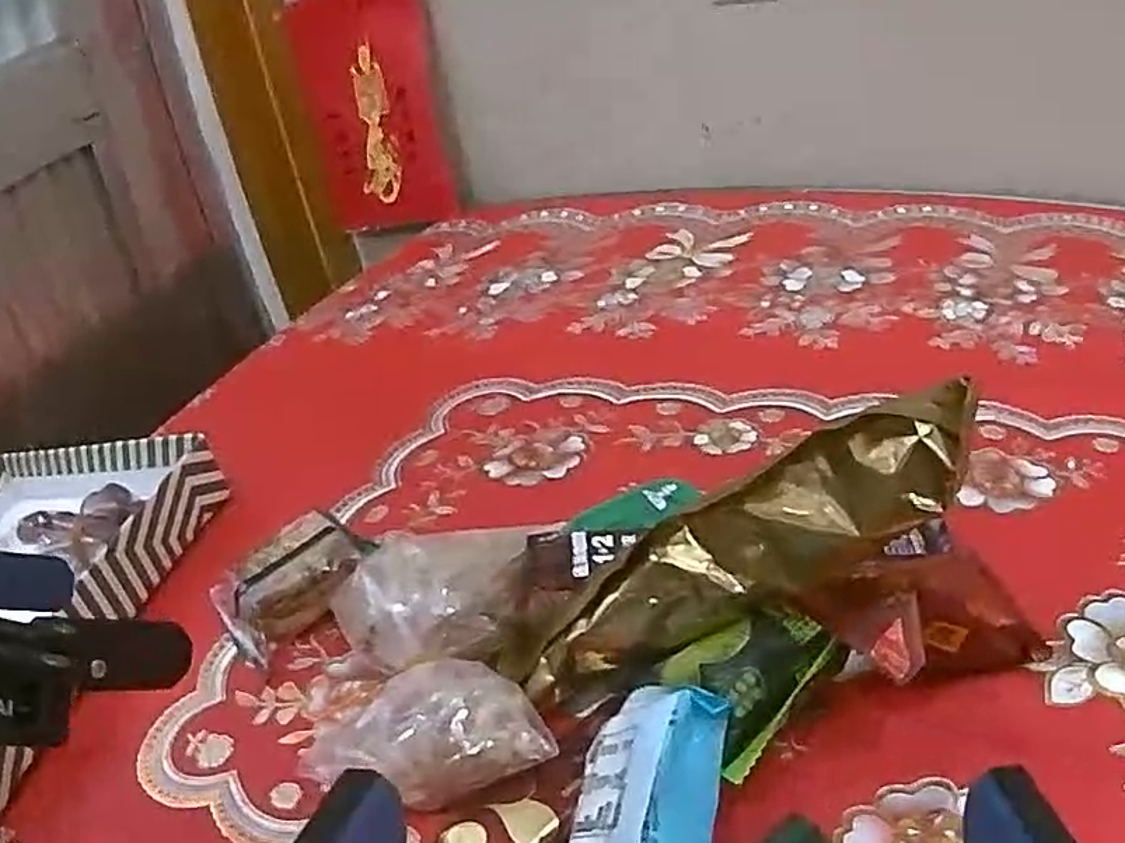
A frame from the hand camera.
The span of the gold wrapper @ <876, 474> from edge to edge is 3 cm.
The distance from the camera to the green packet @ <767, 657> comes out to 24 cm.
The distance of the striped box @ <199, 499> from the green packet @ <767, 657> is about 31 cm.
